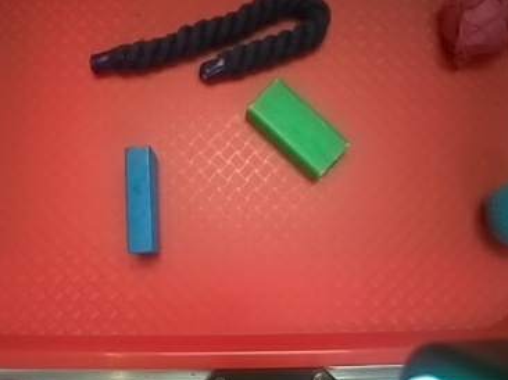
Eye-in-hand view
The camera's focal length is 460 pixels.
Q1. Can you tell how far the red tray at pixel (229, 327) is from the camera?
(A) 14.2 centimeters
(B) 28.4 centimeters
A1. B

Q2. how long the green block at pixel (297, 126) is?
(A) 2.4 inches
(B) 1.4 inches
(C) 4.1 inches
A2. A

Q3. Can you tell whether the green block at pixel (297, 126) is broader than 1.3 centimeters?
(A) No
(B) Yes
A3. B

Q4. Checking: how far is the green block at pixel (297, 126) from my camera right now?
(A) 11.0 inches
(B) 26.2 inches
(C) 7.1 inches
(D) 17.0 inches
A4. A

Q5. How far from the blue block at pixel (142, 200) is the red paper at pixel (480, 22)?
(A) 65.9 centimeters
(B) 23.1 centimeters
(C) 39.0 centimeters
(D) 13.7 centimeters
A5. B

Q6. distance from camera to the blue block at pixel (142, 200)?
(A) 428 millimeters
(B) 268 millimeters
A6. B

